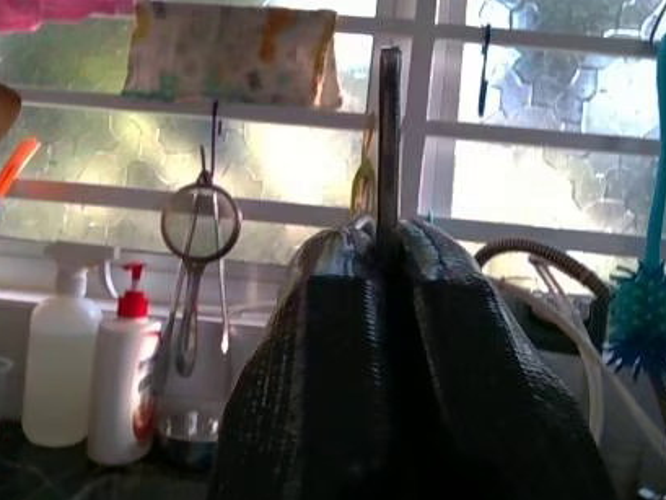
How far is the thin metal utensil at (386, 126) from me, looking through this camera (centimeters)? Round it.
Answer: 10 cm
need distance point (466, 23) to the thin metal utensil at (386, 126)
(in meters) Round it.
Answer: 0.64 m
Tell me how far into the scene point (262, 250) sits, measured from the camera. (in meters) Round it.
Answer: 0.73 m
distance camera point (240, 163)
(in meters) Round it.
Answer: 0.69 m
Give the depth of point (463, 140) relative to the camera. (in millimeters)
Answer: 676 mm
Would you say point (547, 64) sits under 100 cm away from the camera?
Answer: yes
